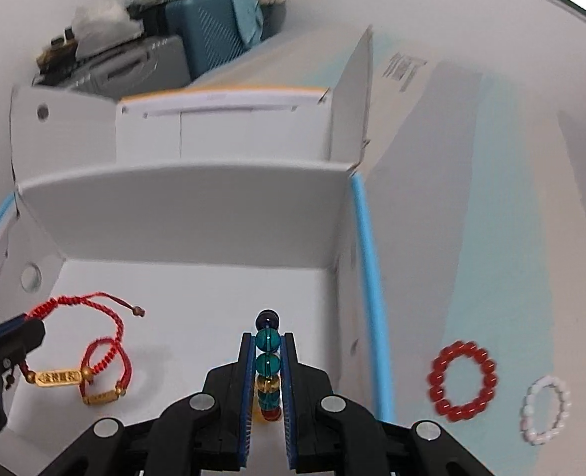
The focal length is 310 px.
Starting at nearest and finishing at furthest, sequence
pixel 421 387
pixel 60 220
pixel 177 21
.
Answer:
pixel 421 387, pixel 60 220, pixel 177 21

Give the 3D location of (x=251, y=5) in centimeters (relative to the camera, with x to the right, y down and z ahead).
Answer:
(-12.6, -83.4, 86.0)

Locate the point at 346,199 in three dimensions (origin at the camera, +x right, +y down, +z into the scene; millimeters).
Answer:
(41, -30, 232)

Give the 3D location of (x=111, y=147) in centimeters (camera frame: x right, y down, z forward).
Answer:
(-28.8, -15.4, 41.9)

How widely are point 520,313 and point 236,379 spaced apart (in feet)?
1.09

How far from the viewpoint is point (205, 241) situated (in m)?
0.28

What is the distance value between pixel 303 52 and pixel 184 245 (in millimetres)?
804

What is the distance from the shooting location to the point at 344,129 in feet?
1.00

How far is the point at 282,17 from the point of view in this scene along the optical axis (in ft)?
3.38

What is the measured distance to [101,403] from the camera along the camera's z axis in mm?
201

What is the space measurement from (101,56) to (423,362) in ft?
3.05

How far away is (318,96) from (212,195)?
27.0cm

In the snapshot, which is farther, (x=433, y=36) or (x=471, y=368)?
(x=433, y=36)

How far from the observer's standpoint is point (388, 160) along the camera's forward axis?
45.9 centimetres

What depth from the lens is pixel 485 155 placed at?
0.50 m

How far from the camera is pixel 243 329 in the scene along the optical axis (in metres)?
0.26

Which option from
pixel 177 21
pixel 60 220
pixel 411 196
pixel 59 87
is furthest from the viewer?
pixel 177 21

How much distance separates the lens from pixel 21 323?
0.378ft

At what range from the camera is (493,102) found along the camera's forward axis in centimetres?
68.0

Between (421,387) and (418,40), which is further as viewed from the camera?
(418,40)

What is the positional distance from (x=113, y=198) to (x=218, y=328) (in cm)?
15.3

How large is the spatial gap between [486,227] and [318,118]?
11.09 inches

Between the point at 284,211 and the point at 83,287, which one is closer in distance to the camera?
the point at 284,211
